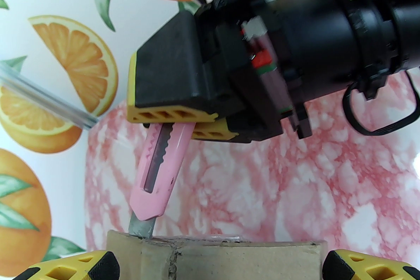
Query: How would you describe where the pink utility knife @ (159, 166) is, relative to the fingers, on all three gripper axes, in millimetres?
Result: left: 26, then up: 17, then forward: 49
